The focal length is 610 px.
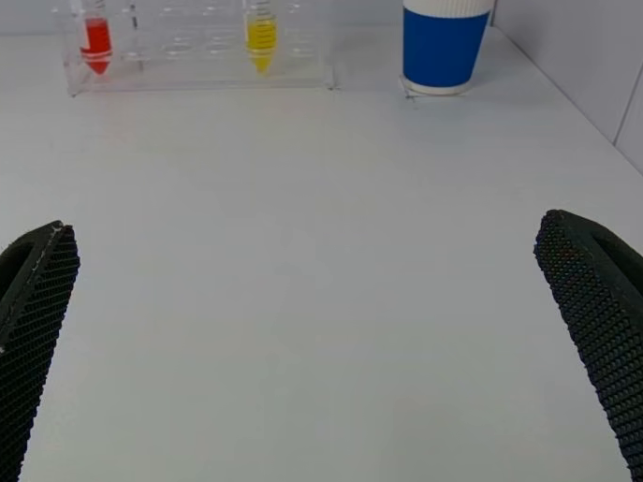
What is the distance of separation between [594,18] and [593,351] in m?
0.45

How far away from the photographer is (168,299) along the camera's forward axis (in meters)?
0.31

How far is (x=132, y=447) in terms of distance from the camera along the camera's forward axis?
0.24 metres

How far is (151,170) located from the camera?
41.6cm

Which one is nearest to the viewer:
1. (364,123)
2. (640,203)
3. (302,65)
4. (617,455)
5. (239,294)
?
(617,455)

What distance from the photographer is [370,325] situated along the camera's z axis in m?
0.30

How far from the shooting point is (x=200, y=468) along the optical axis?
0.761 feet

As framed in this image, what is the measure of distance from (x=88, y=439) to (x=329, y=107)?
0.34 meters

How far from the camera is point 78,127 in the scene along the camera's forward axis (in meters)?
0.47

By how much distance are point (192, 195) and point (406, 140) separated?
0.548ft

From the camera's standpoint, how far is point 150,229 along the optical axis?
0.36 m

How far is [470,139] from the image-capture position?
18.22 inches

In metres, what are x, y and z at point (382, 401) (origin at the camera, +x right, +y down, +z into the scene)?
(0.025, 0.069, 0.263)

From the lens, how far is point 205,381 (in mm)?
267

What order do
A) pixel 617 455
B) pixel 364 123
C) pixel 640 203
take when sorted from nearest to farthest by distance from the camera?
pixel 617 455
pixel 640 203
pixel 364 123

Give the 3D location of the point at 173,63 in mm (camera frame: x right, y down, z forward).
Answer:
(-134, -159, 541)

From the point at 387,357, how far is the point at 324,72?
340 millimetres

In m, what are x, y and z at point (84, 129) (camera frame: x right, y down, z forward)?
(-0.187, -0.088, 0.465)

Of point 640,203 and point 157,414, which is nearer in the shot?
point 157,414

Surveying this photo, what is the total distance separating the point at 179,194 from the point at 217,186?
26 mm

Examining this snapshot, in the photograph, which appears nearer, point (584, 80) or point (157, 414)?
point (157, 414)

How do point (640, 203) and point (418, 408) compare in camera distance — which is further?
point (640, 203)

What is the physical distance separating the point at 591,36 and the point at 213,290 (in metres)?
0.36
